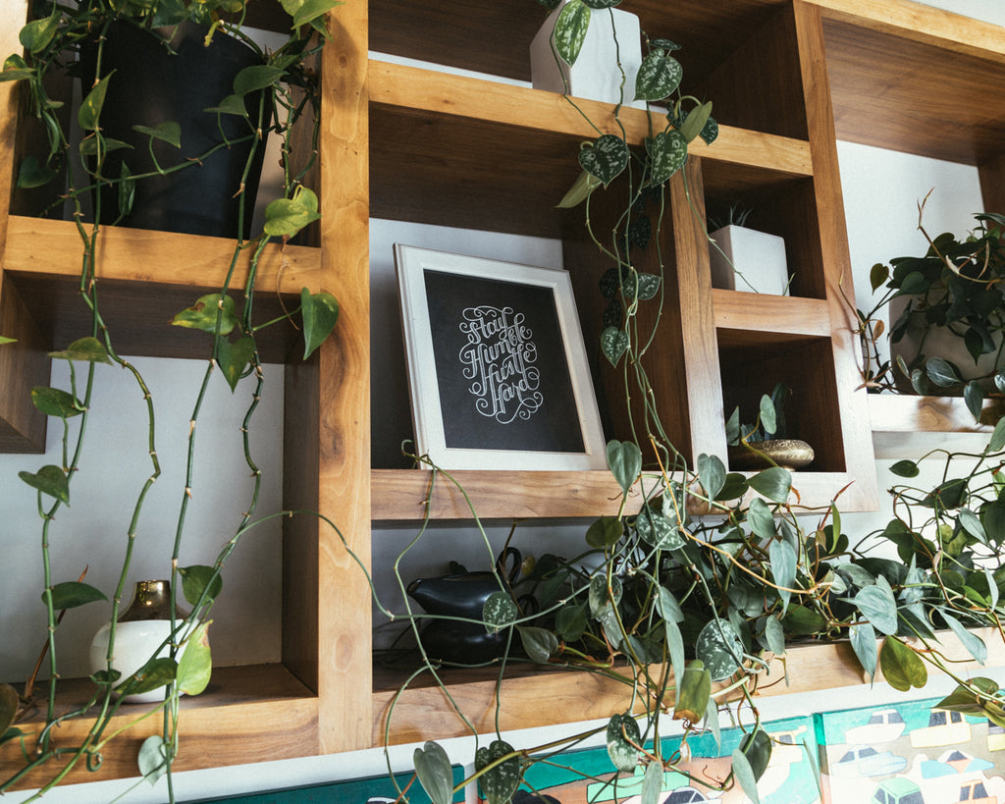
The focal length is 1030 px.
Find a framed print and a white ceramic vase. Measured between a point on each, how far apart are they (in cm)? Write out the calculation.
Framed print: pixel (497, 365), depth ≈ 132.7 cm
White ceramic vase: pixel (137, 635), depth ≈ 102.7 cm
Gap in the image plane ≈ 45.3 cm
Depth gap = 132.7 - 102.7 = 30.0 cm
Straight-line distance = √(gap in the image plane² + depth gap²) = √(45.3² + 30.0²) = 54.3 cm
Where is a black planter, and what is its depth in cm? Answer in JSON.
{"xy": [184, 104], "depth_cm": 109.9}
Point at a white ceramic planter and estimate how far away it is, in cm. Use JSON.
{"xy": [748, 261], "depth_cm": 139.2}
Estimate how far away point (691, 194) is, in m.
1.30
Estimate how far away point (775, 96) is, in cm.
147.8
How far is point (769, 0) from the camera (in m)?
1.45
